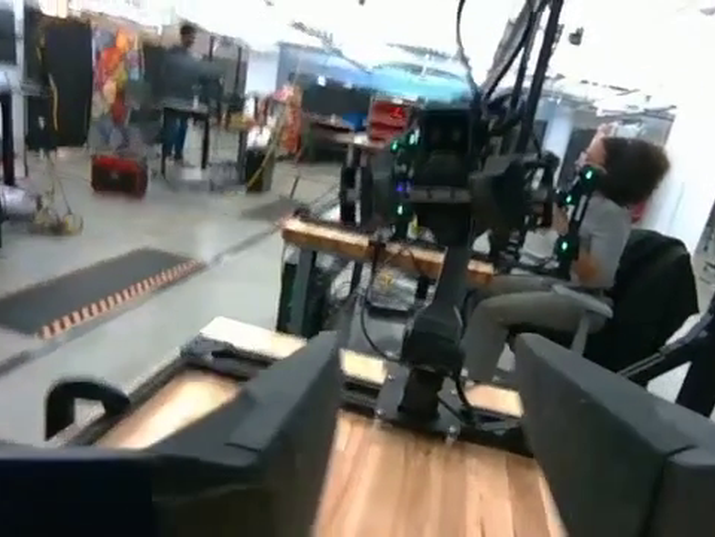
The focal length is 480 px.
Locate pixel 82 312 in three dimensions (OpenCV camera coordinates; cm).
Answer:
(-149.5, 24.1, 273.2)

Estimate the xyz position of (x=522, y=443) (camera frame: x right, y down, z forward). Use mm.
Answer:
(240, 254, 680)

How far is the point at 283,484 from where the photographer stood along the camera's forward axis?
68 mm

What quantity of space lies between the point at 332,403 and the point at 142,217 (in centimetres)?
498.3

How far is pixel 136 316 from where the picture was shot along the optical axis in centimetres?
278.5

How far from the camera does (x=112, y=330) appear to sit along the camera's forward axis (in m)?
2.603

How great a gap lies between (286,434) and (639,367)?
2.244ft

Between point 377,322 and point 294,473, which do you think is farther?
point 377,322

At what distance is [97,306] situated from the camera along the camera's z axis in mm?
2834

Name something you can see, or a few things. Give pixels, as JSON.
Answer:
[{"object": "person", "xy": [614, 224]}]

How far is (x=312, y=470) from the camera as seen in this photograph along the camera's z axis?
8.2 centimetres

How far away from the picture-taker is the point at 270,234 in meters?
4.679

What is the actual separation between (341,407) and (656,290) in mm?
1718

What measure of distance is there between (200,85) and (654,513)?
5905 millimetres

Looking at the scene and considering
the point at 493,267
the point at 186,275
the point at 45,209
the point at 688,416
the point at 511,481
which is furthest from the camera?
the point at 45,209

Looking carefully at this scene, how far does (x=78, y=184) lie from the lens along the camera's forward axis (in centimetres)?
526.8

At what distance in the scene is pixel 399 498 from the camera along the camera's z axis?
567mm

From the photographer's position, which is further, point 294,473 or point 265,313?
point 265,313
